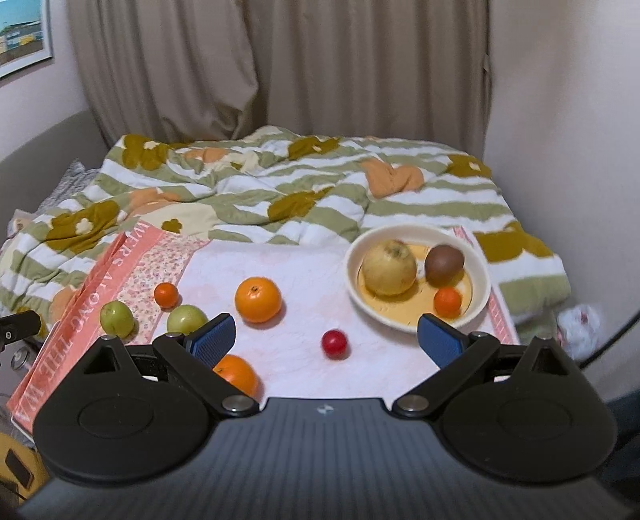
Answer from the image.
**Question:** Tell me how far into the scene the yellow apple at [389, 267] sits, measured from the camera. Use inches.
**Answer:** 13.7 inches.

**Question:** Farther one, the small mandarin at [448, 301] or the striped quilt at [280, 187]?
**Answer:** The striped quilt.

**Question:** In terms of distance from the camera, does the kiwi at [444, 263] exceed the spot at [327, 80]?
**Answer:** No.

**Question:** camera to the spot at [180, 261] longer than camera to the spot at [149, 77]?
**Answer:** No.

